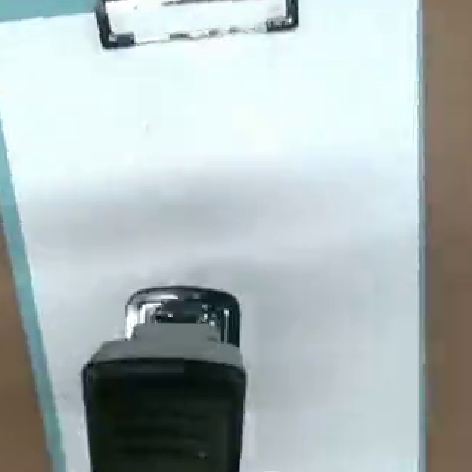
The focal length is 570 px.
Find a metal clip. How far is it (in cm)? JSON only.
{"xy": [196, 6], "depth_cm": 27.0}
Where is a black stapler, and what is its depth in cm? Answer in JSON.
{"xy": [167, 452], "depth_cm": 11.3}
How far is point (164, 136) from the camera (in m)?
0.28
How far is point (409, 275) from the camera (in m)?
0.32
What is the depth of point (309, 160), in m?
0.29
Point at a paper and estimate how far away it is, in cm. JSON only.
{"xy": [341, 331], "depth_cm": 32.3}
